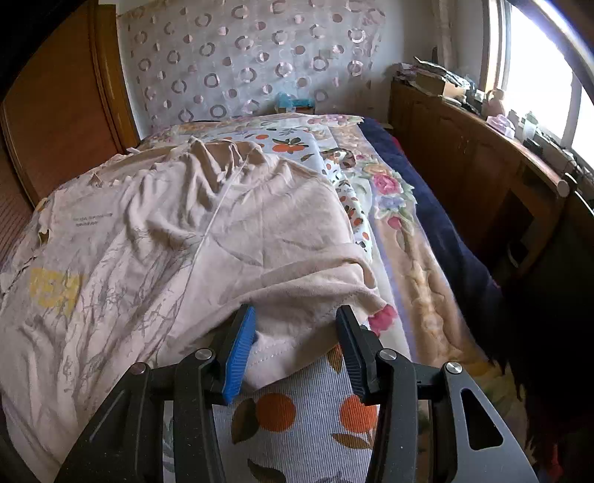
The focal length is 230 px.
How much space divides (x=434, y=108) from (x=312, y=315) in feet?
4.998

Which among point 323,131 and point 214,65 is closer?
point 323,131

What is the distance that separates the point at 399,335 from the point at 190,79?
2.199 meters

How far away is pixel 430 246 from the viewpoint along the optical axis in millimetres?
496

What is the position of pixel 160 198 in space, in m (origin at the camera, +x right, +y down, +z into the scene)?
(-0.146, -0.057, 0.208)

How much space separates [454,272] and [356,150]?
656mm

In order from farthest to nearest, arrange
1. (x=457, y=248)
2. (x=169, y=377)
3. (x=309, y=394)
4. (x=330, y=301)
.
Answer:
(x=457, y=248) > (x=330, y=301) > (x=309, y=394) > (x=169, y=377)

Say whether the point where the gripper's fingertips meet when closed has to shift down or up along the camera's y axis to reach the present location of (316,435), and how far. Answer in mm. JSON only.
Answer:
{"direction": "down", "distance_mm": 51}

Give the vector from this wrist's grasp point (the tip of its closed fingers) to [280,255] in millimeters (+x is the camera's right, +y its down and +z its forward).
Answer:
(-13, -34, 25)

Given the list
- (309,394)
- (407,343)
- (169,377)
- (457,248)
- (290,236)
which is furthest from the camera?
(457,248)

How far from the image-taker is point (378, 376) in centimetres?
7.0

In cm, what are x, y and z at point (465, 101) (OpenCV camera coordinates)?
(106.1, -95.0, 91.4)

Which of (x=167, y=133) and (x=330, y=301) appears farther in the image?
(x=167, y=133)

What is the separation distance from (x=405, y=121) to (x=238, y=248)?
5.892 feet

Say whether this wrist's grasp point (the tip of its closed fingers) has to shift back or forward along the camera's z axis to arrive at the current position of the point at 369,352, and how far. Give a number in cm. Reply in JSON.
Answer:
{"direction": "back", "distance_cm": 5.0}

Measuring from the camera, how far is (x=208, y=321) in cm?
11.9

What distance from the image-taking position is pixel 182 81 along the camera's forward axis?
137.4cm

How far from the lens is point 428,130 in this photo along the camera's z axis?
1.139 meters

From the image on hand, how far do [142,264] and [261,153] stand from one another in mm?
168

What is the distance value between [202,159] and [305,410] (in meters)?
0.277

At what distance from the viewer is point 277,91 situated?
157.5 cm

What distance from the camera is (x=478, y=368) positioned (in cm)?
31.3

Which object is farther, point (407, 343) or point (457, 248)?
point (457, 248)

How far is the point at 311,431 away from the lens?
85 millimetres

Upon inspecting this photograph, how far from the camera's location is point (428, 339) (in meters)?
0.366

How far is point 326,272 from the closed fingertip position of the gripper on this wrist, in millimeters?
31

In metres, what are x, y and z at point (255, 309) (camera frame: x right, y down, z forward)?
(-0.023, 0.031, 0.123)
